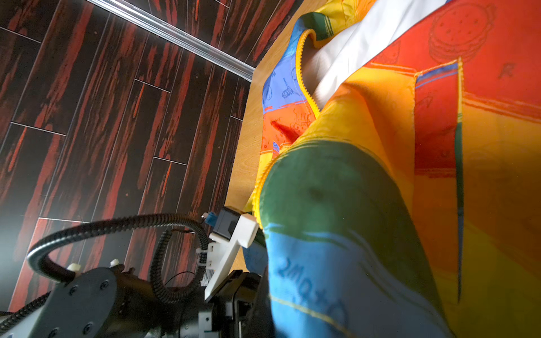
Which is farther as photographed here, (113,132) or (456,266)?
(113,132)

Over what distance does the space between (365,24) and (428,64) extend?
107 mm

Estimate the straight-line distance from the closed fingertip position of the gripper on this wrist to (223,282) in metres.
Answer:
0.14

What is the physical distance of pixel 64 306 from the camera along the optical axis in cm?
15.2

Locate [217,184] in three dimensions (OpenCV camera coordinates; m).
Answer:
(-0.234, 0.065, 0.761)

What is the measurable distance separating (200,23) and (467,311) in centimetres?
82.7

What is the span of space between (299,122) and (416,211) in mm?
170

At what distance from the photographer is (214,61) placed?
0.76 metres

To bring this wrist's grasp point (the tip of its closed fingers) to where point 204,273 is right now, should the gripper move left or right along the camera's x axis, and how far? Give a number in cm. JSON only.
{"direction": "left", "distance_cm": 8.0}

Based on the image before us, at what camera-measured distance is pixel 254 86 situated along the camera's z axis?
0.69 m

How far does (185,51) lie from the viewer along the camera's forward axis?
727 mm

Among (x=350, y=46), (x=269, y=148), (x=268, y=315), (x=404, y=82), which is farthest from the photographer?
(x=269, y=148)

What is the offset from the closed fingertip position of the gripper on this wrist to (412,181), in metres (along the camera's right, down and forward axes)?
(0.093, -0.041, 0.033)

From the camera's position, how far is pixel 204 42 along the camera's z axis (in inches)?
28.23

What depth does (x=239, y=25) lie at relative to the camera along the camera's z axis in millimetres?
608

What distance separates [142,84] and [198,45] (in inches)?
9.56

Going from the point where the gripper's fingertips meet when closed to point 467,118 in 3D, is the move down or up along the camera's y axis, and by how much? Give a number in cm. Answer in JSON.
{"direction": "up", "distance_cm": 7.6}

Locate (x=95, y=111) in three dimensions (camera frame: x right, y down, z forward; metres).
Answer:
(-0.572, -0.164, 0.600)

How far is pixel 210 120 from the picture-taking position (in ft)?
2.49

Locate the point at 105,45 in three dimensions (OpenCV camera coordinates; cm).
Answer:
(-55.7, -37.2, 61.8)

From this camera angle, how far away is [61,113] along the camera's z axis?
0.56 metres

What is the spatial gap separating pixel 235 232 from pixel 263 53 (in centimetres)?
68.8

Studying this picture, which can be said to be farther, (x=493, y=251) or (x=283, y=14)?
(x=283, y=14)

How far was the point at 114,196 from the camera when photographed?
614 mm

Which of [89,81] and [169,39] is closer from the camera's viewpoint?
[89,81]

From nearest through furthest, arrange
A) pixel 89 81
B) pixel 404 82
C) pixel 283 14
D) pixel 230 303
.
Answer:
pixel 404 82
pixel 230 303
pixel 283 14
pixel 89 81
